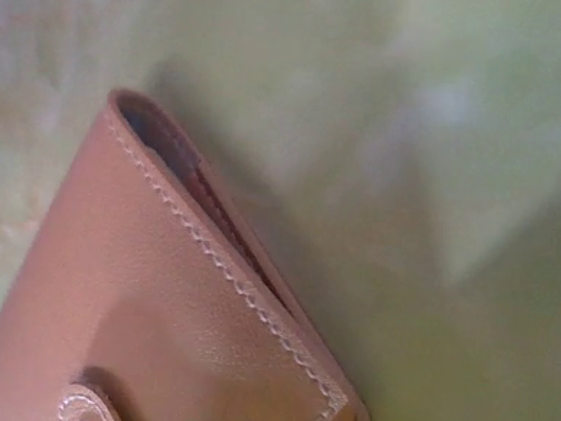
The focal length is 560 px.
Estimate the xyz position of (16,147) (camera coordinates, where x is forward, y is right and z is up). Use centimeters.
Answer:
(16.0, -7.8, 1.9)

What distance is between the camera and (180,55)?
0.371 feet

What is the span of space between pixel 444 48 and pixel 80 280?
77mm

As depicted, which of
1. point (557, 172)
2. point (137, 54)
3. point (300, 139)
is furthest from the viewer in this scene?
point (137, 54)

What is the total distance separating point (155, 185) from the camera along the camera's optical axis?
0.317 feet

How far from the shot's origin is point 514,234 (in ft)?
0.25

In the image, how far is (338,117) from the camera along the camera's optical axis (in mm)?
92

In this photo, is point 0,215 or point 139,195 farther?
point 0,215

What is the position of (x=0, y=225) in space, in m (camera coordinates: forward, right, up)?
(0.171, -0.090, -0.005)

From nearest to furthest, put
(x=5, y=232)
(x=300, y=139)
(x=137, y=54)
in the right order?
1. (x=300, y=139)
2. (x=137, y=54)
3. (x=5, y=232)

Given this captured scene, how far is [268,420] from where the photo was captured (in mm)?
90

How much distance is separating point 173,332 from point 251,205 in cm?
2.7

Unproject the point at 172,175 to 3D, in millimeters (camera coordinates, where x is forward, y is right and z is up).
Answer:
(99, -19, 6)

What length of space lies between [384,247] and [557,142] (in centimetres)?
2.7

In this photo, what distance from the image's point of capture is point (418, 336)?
0.281 ft

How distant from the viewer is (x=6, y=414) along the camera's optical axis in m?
0.13

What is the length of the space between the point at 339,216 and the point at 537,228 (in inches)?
1.14

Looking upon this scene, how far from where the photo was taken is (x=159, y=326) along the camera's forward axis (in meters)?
0.10

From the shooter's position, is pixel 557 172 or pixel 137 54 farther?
pixel 137 54

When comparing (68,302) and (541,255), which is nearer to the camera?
(541,255)

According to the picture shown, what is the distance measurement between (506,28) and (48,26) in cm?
11.5

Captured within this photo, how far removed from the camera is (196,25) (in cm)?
11.0
